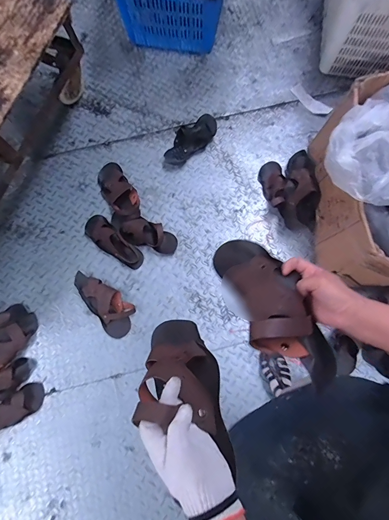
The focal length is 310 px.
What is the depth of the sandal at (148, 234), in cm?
118.3
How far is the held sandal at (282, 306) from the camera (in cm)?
45.7
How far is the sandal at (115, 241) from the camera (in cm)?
118.9
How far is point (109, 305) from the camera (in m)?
1.109
